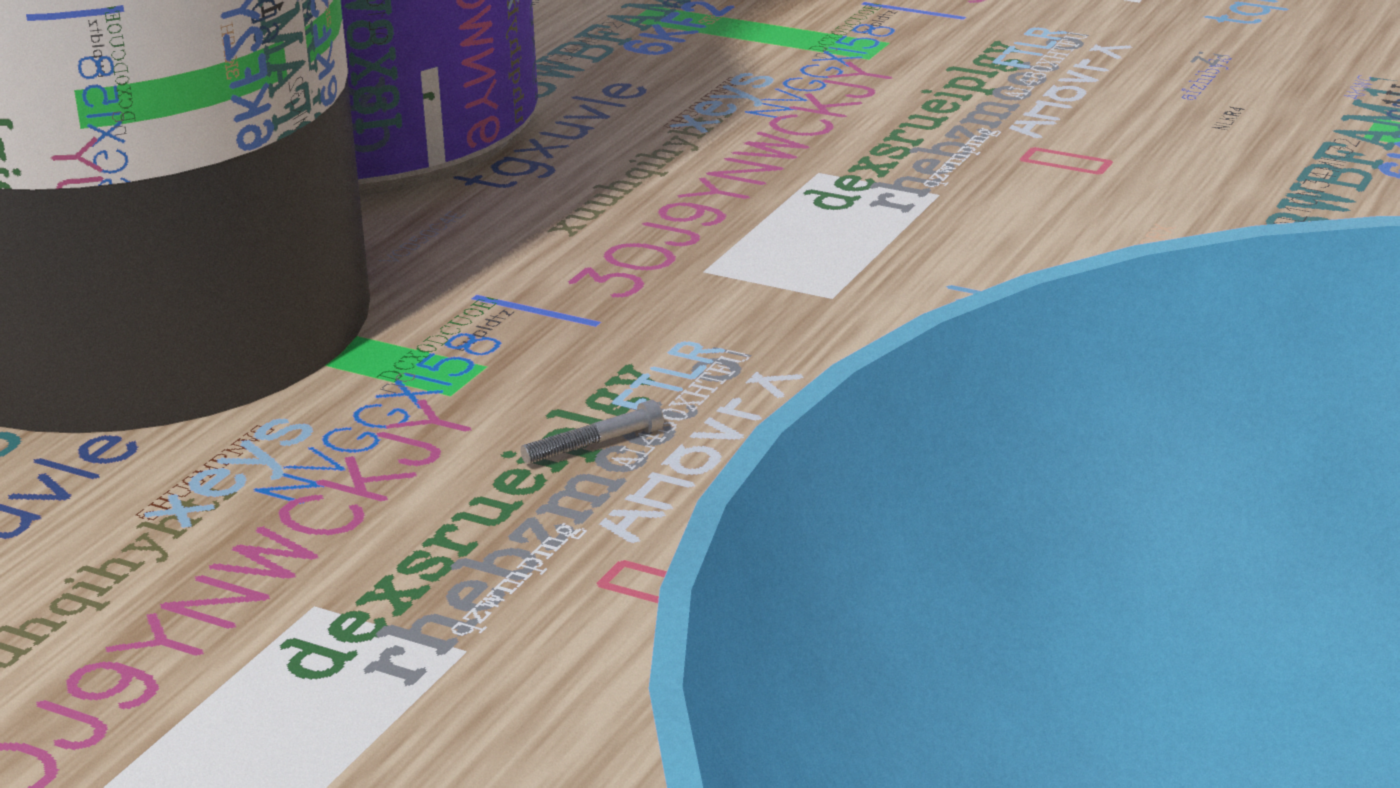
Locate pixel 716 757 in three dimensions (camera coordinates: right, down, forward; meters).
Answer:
(0.001, 0.032, 0.212)

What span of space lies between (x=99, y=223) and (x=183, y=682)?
0.250ft

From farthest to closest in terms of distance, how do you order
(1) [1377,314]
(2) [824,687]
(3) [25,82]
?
(3) [25,82] > (1) [1377,314] > (2) [824,687]

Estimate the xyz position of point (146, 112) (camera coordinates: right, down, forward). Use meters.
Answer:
(-0.078, -0.040, 0.336)

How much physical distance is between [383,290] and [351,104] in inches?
1.61

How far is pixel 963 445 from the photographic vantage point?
27.3 cm

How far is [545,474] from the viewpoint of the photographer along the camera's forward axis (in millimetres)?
343

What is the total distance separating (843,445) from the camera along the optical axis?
0.848ft

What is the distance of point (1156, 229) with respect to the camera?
1.347ft

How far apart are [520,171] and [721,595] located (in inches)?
8.67

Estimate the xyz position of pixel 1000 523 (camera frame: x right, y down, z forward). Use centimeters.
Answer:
(3.5, 1.5, 27.4)

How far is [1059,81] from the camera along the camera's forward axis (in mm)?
472

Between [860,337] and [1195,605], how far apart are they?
4.26 inches

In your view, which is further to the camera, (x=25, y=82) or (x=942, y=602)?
(x=25, y=82)

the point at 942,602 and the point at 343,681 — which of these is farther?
the point at 343,681

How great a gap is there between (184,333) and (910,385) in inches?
5.19

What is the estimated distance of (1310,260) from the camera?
0.953 ft

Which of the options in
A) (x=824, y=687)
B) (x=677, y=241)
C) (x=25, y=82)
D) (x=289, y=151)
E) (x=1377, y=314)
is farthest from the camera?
(x=677, y=241)

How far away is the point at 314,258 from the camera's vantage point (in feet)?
1.199

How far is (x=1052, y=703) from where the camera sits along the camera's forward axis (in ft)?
0.875

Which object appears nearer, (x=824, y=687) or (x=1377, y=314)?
(x=824, y=687)

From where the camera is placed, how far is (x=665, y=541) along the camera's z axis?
326 millimetres

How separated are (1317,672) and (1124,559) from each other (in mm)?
26
